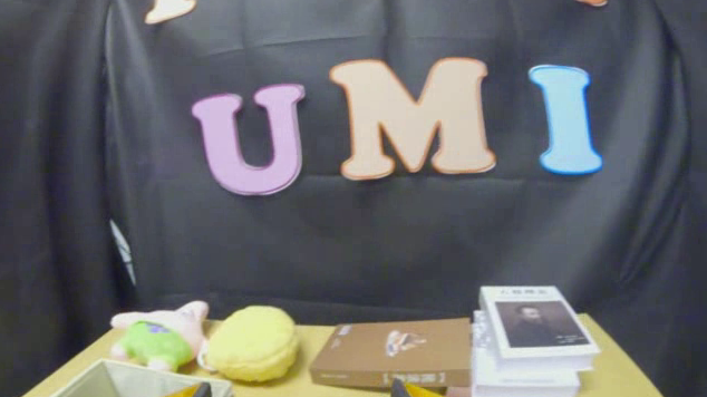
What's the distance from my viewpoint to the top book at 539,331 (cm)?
48.5 centimeters.
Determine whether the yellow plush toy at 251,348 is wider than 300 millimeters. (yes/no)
No
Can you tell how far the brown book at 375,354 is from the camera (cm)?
Estimated at 58.4 centimeters.
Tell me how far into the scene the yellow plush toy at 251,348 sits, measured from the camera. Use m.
0.582 meters, roughly.
